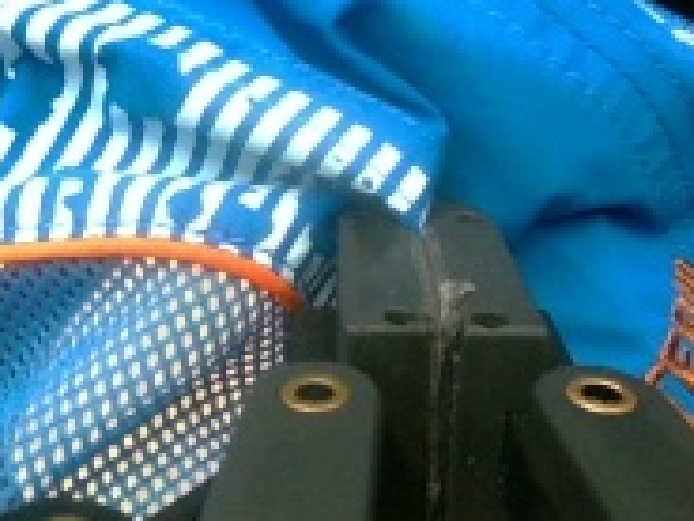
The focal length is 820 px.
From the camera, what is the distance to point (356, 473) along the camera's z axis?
6.3 cm

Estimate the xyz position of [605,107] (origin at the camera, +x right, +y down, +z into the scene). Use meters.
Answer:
(0.037, -0.022, 0.119)

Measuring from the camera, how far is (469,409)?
0.082 m

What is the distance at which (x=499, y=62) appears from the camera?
115mm

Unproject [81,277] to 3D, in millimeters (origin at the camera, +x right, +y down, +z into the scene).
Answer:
(-32, 2, 97)

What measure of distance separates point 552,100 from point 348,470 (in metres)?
0.070

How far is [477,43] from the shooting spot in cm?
11.6

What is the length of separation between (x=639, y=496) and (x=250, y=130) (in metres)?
0.064

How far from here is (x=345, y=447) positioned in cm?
6.6

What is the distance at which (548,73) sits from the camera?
11.5 cm

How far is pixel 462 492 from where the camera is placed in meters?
0.084

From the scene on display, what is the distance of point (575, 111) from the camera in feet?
0.382
